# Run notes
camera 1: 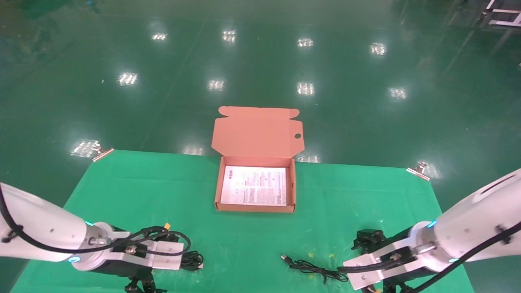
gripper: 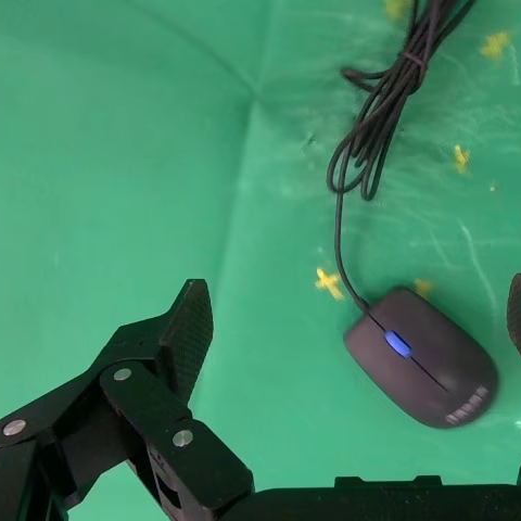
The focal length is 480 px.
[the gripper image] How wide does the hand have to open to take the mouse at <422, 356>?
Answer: 61 millimeters
